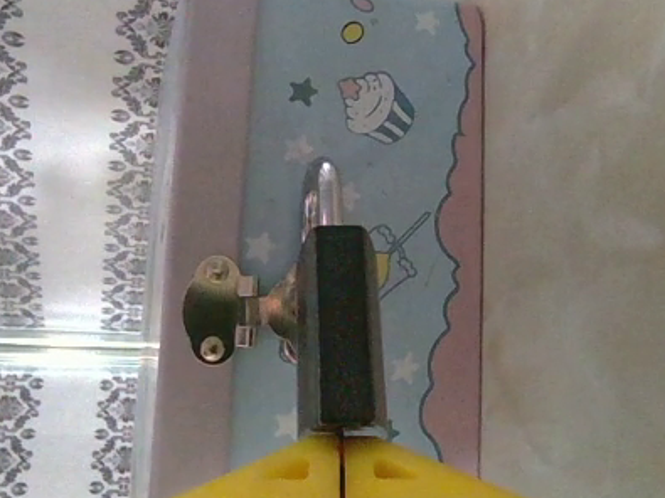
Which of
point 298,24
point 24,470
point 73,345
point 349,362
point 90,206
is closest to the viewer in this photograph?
point 349,362

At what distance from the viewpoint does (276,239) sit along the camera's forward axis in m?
0.147

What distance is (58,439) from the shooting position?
743 mm

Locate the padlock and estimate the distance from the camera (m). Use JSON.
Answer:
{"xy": [342, 333], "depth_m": 0.092}

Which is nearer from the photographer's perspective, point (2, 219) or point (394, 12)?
point (394, 12)

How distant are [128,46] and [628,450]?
0.457 m

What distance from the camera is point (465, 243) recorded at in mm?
161

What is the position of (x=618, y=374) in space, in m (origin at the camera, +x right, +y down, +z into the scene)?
(0.050, 0.022, 0.115)

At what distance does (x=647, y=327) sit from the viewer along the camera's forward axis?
11.0 centimetres

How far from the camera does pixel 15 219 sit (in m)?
0.621

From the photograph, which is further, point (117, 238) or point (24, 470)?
point (24, 470)

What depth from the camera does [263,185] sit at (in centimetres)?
14.7

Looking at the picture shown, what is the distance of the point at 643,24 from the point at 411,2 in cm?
6.4

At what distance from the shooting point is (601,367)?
0.393 feet

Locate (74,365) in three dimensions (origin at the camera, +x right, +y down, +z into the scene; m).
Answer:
(-0.306, 0.138, 0.790)

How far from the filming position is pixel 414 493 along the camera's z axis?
0.074 m

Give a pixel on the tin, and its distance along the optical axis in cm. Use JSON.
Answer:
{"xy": [421, 170], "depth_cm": 15.9}

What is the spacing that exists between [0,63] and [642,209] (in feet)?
1.615

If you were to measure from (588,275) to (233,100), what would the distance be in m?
0.083
